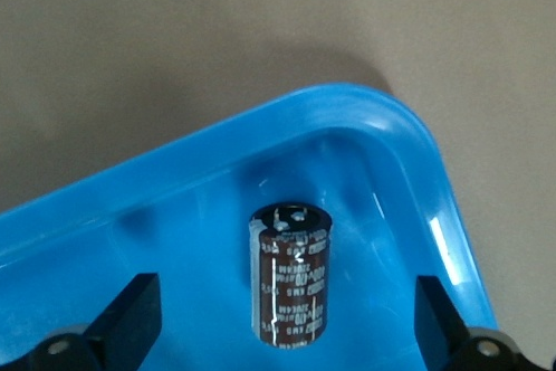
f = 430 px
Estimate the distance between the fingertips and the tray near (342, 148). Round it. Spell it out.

Six centimetres.

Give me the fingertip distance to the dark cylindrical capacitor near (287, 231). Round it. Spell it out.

Three centimetres.

